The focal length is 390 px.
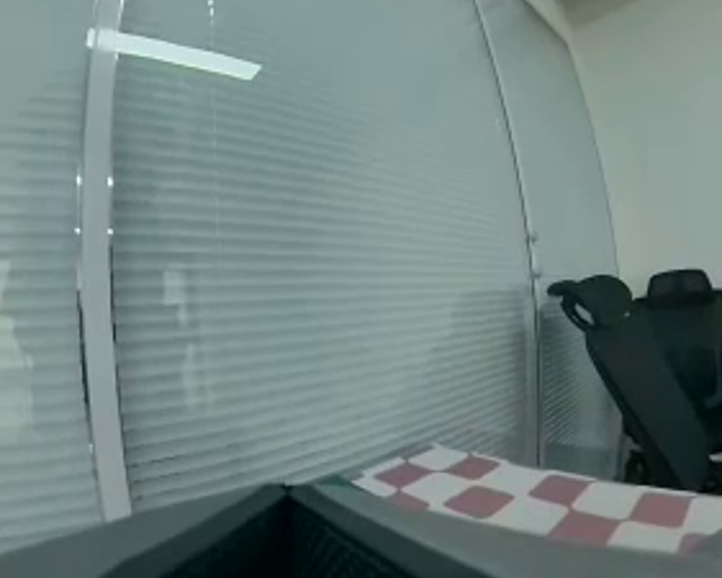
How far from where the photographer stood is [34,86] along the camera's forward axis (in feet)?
1.06

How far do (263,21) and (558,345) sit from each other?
46.09 inches

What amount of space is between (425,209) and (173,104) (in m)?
0.50

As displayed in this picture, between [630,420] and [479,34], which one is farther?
[479,34]

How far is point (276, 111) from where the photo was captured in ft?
1.83

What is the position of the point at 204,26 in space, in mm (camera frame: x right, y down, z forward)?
(-219, -399, 483)

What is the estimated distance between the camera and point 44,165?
0.33 metres

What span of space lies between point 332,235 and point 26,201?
16.88 inches

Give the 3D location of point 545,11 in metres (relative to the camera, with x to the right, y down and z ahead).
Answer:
(0.978, -1.366, 1.674)

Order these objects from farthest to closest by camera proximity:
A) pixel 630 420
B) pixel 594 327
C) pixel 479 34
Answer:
pixel 479 34 > pixel 594 327 > pixel 630 420

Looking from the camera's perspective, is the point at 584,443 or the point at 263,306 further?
the point at 584,443

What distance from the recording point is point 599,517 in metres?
0.40

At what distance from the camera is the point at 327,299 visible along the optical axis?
0.59 meters

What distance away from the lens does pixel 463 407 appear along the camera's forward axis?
817 millimetres

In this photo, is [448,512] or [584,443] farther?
[584,443]

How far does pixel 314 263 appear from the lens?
582mm

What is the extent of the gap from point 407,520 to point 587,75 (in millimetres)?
2568

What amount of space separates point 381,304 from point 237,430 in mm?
319

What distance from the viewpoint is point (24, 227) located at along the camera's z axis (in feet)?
1.04

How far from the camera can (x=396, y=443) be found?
672mm

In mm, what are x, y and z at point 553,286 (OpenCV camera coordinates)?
(496, -7, 980)

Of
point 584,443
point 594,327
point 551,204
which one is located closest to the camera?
point 594,327

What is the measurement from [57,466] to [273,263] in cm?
37.6
